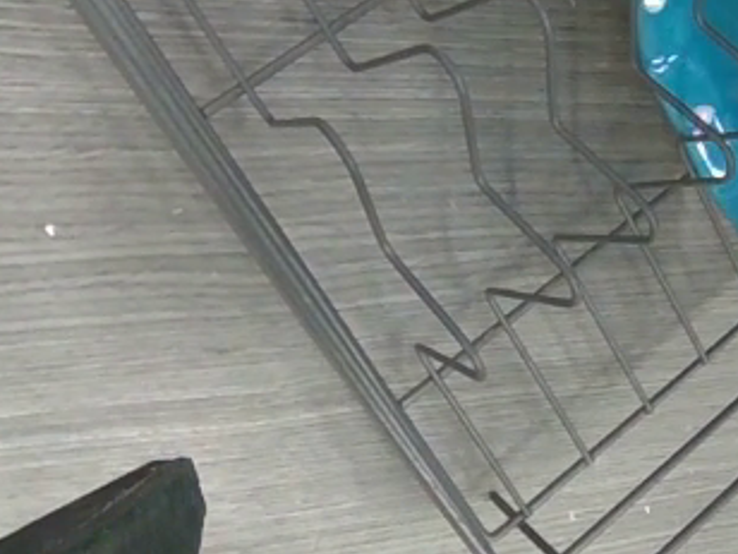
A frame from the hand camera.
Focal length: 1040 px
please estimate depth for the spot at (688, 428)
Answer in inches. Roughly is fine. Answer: The spot at (688, 428) sits about 16 inches away.
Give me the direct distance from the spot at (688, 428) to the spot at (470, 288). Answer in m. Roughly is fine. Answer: Approximately 0.11 meters.
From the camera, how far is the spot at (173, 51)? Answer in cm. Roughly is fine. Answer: The depth is 33 centimeters.
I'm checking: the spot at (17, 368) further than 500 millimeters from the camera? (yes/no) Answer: No
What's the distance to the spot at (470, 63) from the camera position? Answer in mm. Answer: Looks like 362 millimeters.
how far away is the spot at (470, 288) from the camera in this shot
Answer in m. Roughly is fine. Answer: Somewhere near 0.37 meters.
